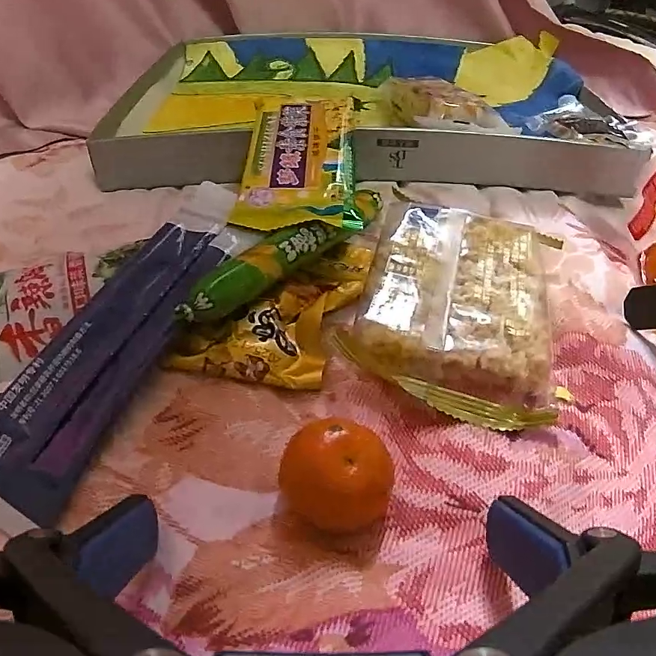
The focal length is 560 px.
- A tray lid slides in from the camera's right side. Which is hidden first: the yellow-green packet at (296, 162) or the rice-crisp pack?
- The rice-crisp pack
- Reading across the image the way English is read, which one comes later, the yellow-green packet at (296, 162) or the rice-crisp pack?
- The rice-crisp pack
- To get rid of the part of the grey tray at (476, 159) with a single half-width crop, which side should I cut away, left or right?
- Right
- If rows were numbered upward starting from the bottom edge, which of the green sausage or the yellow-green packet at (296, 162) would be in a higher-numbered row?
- The yellow-green packet
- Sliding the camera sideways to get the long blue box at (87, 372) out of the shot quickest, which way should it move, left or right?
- Right
